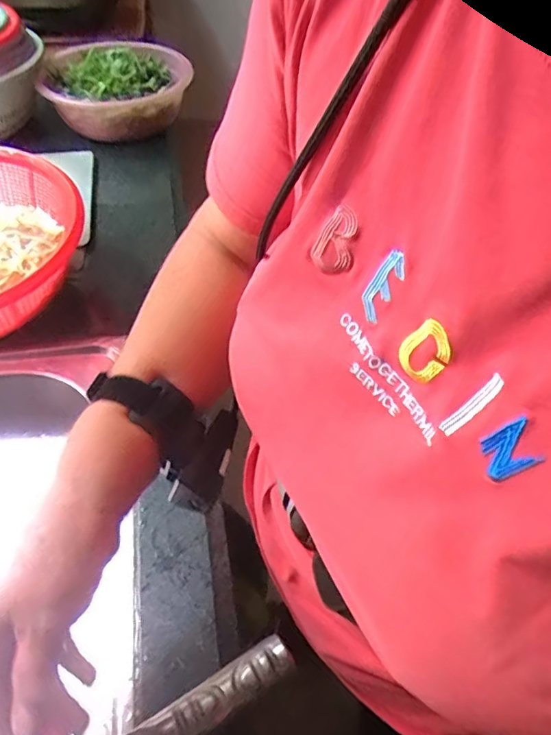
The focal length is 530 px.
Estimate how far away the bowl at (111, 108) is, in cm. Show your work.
Edge pixels: (36, 85), (190, 85)
Physical span ≈ 26.4 cm
Span in pixels = 190 - 36 = 154 px
Depth = focal length · physical span / span in pixels = 530 · 26.4 / 154 = 90.9 cm
